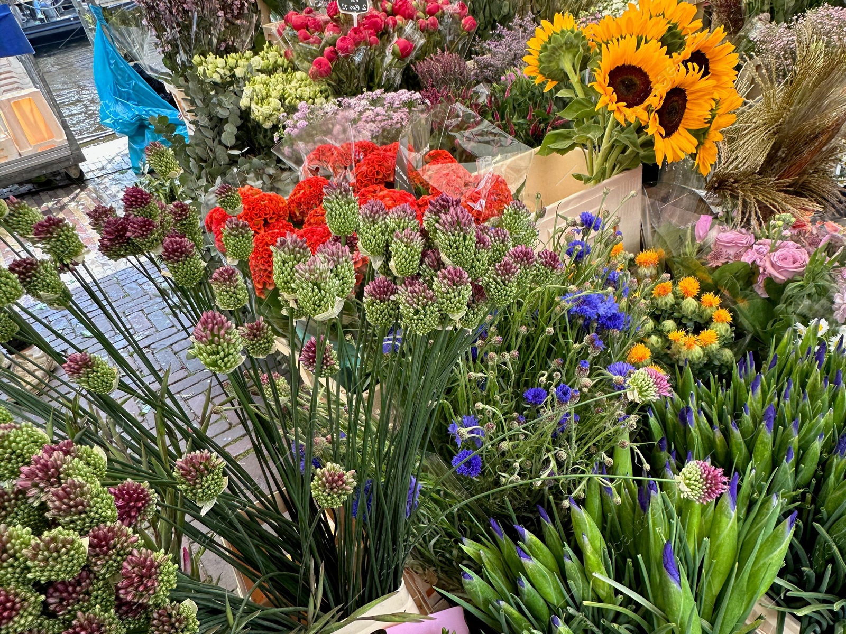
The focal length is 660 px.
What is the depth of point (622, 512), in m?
0.822
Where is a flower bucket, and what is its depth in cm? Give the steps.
Location: (582, 195)
Edge pixels: (526, 178), (641, 211)
Span in the image = √((641 - 526)² + (211 - 178)²) = 120 px
Actual span ≈ 24.3 cm
Depth = focal length · actual span / span in the image = 660 · 24.3 / 120 = 133.7 cm
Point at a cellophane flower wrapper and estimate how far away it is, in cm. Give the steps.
Location: (462, 160)
Edge pixels: (399, 139), (524, 180)
Span in the image = √((524 - 399)² + (180 - 139)²) = 132 px
Actual span ≈ 25.3 cm
Depth = focal length · actual span / span in the image = 660 · 25.3 / 132 = 126.5 cm
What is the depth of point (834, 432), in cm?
87.9
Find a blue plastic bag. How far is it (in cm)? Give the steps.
Location: (128, 97)
Edge pixels: (91, 4), (139, 170)
Span in the image = √((139 - 91)² + (170 - 4)²) = 173 px
Actual span ≈ 72.2 cm
Depth = focal length · actual span / span in the image = 660 · 72.2 / 173 = 275.4 cm
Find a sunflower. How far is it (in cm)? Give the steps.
Location: (681, 116)
Edge pixels: (659, 166), (698, 72)
Span in the image = √((698 - 659)² + (166 - 72)²) = 102 px
Actual span ≈ 17.3 cm
Depth = focal length · actual span / span in the image = 660 · 17.3 / 102 = 111.9 cm
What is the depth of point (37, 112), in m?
2.839
